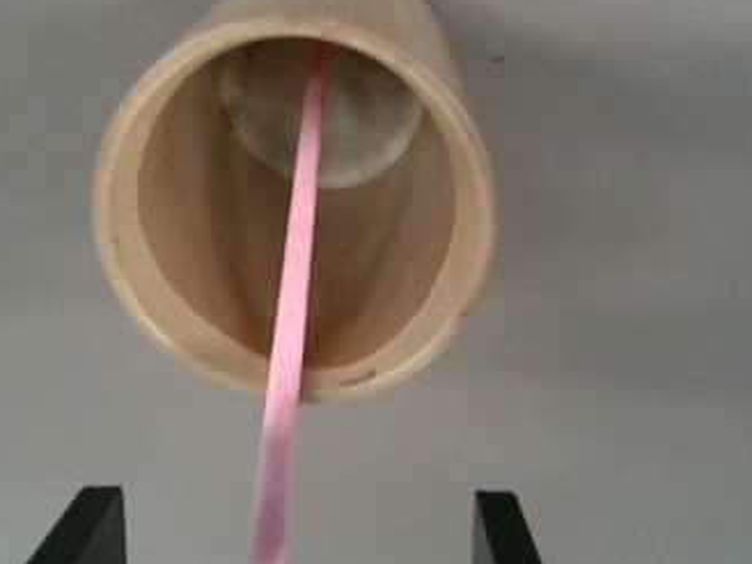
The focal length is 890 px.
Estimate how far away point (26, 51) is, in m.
0.29
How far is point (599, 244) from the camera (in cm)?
31.1
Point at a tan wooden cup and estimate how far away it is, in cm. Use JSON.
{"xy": [191, 182], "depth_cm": 22.7}
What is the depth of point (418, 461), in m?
0.35
